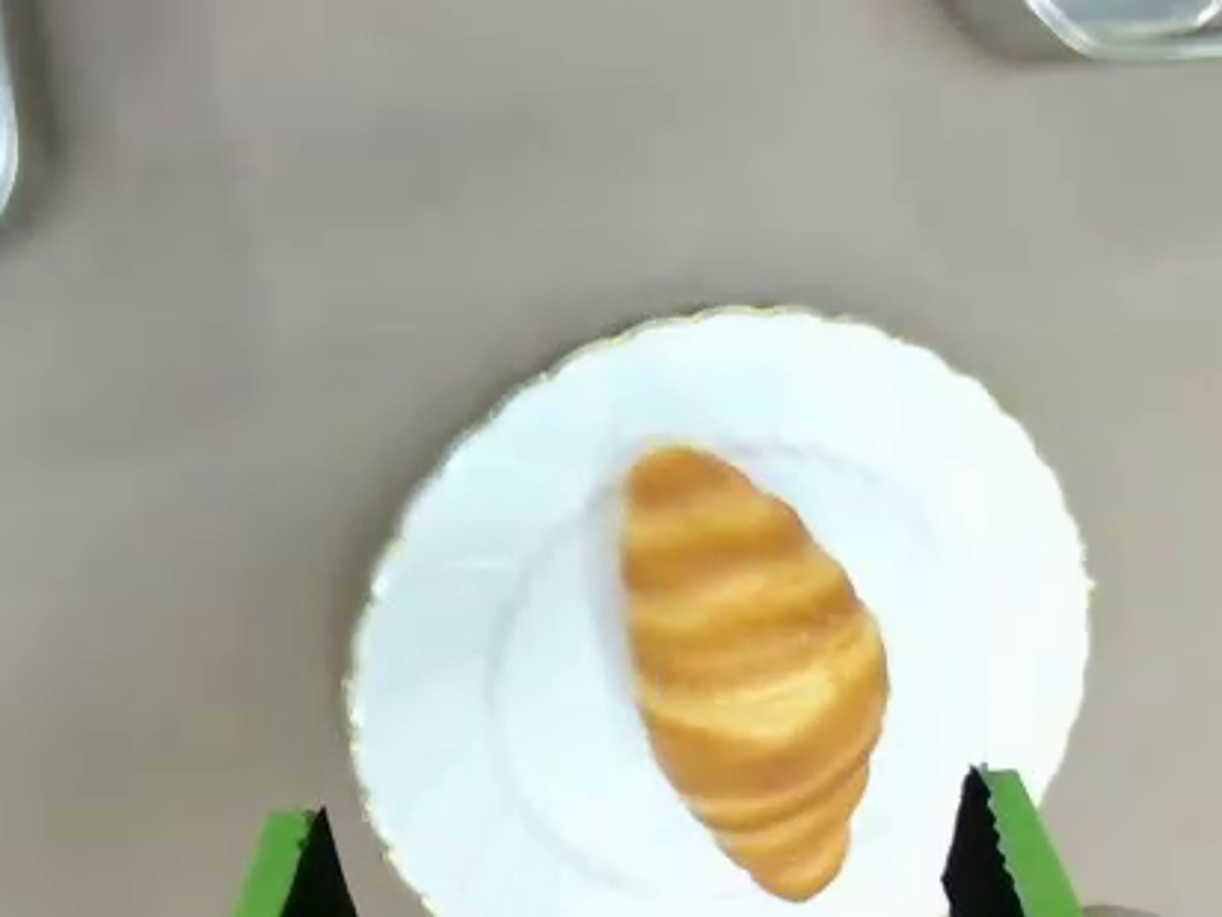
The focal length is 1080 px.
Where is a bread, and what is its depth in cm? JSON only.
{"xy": [760, 675], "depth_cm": 26.9}
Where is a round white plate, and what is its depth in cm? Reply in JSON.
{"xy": [523, 811], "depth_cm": 30.7}
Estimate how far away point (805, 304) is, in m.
0.289
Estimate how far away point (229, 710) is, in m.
0.300
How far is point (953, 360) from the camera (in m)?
0.298
